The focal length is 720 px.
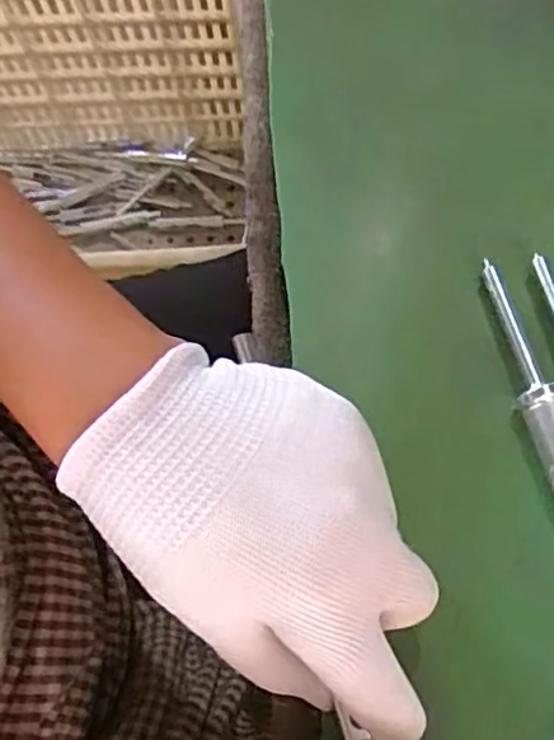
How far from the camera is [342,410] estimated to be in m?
0.227

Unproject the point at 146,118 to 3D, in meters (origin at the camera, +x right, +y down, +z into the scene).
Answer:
(-0.162, -0.320, 0.992)

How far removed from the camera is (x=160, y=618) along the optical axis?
18.70 inches

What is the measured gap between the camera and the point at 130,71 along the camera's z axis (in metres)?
0.921

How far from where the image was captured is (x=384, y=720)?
211mm

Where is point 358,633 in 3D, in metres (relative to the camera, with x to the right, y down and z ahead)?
(0.025, 0.079, 0.204)

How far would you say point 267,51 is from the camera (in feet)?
1.201

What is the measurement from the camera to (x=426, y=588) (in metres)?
0.224

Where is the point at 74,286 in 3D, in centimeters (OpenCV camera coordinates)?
(-6.8, -2.6, 25.7)

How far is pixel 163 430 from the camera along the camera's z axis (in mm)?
210

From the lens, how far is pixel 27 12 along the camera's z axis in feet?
2.759

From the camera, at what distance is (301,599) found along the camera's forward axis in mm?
197
